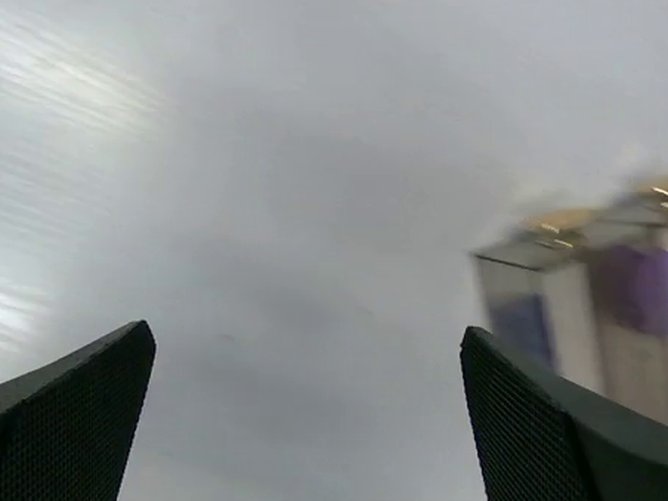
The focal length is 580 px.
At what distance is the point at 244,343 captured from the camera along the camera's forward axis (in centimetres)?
30.0

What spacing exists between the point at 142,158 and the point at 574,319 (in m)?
0.270

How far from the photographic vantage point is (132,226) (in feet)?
0.909

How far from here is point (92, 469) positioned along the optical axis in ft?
0.370

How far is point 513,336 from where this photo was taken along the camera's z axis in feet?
1.143

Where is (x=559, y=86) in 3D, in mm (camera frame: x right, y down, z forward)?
(131, -95, 340)

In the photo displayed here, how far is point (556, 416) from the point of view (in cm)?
8.9

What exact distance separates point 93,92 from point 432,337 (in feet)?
0.715

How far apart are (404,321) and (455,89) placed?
13.1 cm

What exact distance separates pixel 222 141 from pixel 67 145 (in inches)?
2.80

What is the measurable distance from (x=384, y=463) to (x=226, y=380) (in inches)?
4.23

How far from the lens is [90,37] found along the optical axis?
263 mm

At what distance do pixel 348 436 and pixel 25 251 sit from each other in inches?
7.58

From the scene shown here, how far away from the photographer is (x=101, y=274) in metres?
0.275

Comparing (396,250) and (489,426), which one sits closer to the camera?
(489,426)

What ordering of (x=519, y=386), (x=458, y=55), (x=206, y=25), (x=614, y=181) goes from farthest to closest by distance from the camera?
(x=614, y=181) > (x=458, y=55) > (x=206, y=25) > (x=519, y=386)

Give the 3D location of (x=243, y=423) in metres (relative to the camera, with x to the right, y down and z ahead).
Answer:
(-0.048, 0.092, 0.304)

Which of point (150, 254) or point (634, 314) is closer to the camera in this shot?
point (150, 254)

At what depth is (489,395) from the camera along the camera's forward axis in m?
0.124

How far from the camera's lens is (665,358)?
1.270ft

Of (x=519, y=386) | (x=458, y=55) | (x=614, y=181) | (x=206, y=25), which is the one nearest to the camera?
(x=519, y=386)

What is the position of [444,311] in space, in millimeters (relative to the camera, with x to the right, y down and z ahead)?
(63, 35, 333)

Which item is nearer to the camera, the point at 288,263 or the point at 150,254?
the point at 150,254
